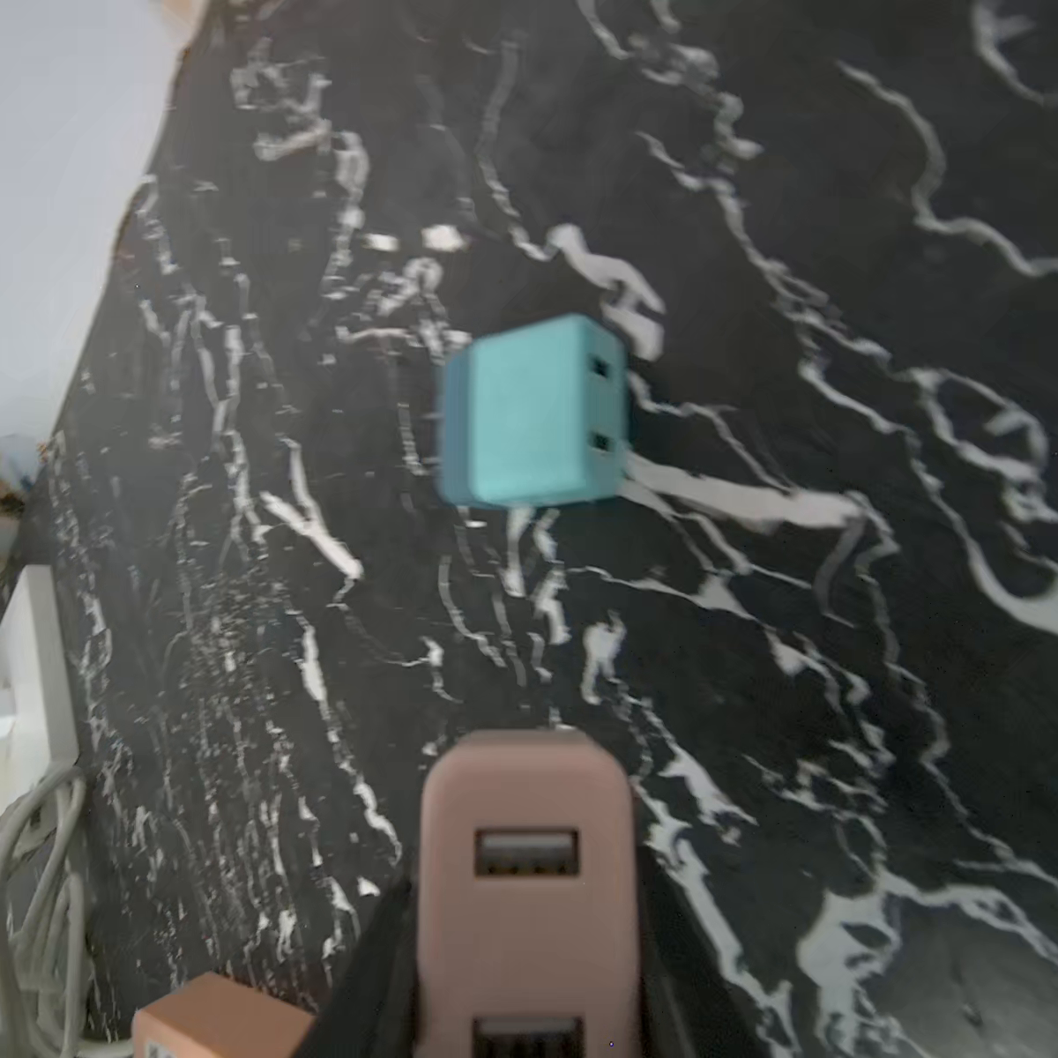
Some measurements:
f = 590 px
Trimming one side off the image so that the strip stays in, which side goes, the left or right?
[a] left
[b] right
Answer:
[b]
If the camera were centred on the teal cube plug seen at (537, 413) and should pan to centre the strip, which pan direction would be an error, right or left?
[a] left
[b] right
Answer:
[b]
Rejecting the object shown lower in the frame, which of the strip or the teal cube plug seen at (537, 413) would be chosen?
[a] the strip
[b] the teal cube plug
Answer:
[b]
